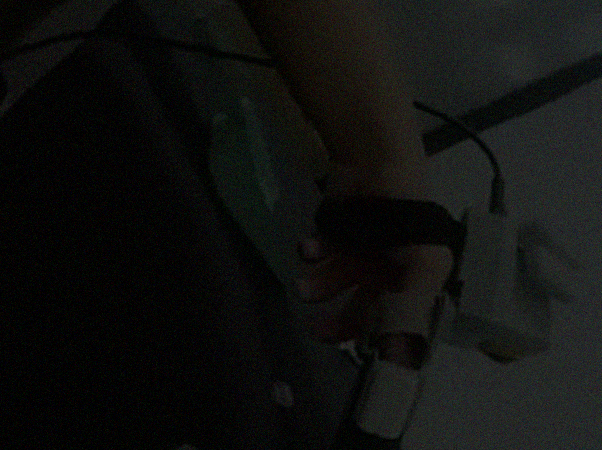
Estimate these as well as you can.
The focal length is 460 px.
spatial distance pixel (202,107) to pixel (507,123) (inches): 39.6
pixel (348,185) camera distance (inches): 10.3
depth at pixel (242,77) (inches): 27.3
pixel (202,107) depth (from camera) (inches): 14.9
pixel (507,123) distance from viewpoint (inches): 44.5
